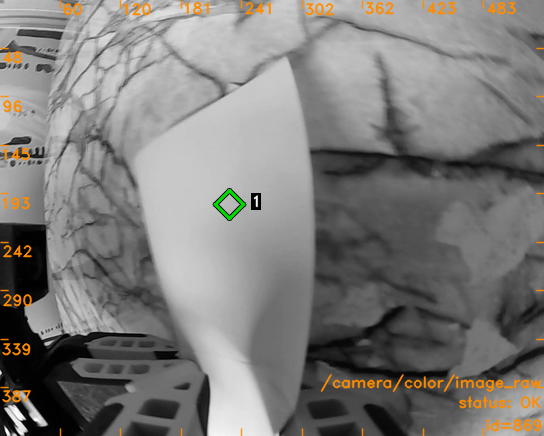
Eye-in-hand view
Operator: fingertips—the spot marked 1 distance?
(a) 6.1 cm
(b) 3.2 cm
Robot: (a)
